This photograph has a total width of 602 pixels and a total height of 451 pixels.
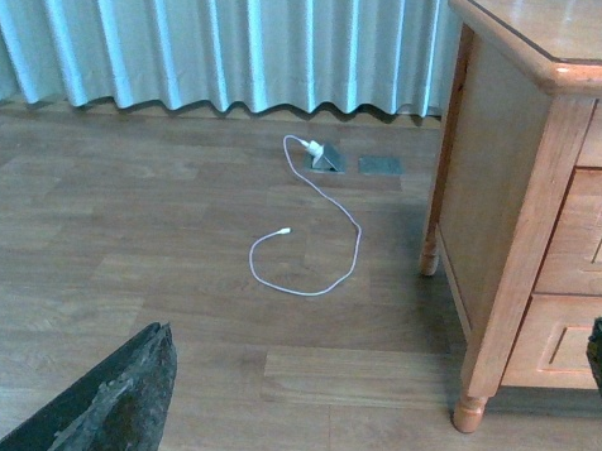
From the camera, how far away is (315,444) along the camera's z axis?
0.681m

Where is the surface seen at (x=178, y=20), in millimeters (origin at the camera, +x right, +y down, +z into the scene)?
(-375, -631, 1588)

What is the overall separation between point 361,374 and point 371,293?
20.4 centimetres

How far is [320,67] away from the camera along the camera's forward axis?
1.659m

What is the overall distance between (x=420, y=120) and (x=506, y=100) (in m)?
1.237

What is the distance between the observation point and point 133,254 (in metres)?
1.059

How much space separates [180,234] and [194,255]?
8.7cm

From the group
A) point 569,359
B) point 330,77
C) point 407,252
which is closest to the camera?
point 569,359

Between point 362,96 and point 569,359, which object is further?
point 362,96

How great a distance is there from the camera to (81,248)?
1075mm

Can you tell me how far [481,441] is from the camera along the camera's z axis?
67.5 centimetres

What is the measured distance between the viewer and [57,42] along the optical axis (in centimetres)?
159.6

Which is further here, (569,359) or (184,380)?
(184,380)

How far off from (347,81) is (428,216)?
33.27 inches

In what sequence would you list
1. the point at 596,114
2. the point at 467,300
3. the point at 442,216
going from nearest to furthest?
1. the point at 596,114
2. the point at 467,300
3. the point at 442,216

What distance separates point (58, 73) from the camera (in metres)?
1.696

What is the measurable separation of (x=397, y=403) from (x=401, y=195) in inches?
25.67

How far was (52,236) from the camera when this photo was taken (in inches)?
43.70

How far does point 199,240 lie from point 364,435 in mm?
574

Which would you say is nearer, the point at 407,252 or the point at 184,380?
the point at 184,380

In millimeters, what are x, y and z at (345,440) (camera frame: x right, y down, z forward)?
(62, 298, 686)

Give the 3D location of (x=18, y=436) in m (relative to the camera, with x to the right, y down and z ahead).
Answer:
(-0.038, 0.028, 0.068)

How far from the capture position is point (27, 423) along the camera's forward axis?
7.0 cm
